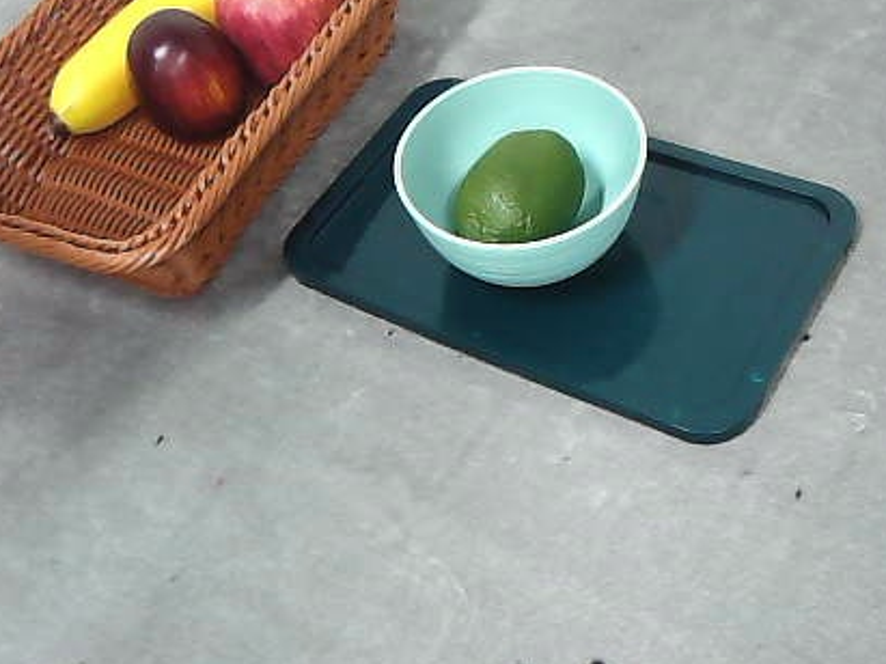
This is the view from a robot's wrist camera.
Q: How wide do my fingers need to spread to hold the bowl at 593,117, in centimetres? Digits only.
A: 11.7
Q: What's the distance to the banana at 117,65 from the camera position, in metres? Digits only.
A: 0.541
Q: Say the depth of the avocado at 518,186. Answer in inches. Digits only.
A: 18.1
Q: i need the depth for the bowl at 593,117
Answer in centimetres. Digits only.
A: 48.4
